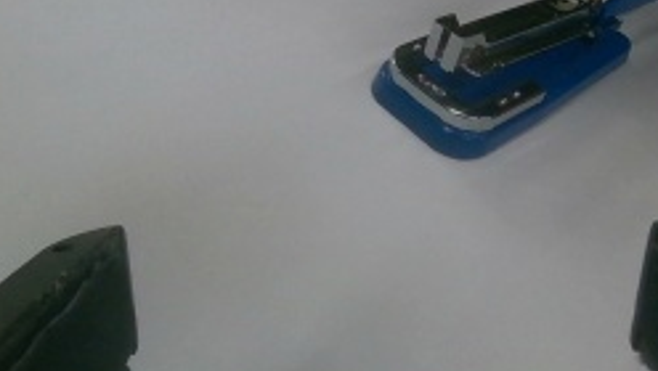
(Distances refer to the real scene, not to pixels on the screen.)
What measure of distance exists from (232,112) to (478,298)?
0.375 feet

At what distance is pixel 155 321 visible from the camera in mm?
160

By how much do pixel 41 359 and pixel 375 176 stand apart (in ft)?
0.505

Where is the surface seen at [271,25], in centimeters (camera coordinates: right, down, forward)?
(-2.6, -7.3, 26.9)

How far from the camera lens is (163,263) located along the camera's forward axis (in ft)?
0.569

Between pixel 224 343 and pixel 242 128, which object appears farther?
pixel 242 128

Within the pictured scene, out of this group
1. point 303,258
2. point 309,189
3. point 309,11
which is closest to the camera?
point 303,258

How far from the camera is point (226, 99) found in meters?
0.229

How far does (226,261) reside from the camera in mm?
177

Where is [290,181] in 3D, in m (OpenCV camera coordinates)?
(-0.013, -0.001, 0.203)

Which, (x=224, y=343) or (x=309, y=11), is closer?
(x=224, y=343)

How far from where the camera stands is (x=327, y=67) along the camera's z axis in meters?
0.252

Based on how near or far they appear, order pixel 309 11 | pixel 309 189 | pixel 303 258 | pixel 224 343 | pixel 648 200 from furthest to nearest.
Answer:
1. pixel 309 11
2. pixel 648 200
3. pixel 309 189
4. pixel 303 258
5. pixel 224 343

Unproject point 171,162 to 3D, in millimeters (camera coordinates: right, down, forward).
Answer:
(-55, -8, 201)

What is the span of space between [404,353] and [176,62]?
0.498 ft

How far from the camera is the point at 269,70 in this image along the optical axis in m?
0.245

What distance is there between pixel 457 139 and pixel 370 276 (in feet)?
0.230

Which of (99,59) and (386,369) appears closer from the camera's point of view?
(386,369)

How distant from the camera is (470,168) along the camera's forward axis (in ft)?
0.724

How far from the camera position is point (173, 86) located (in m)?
0.230

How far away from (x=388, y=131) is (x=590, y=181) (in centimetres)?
8.1

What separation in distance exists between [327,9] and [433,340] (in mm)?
179

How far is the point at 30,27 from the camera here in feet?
0.797
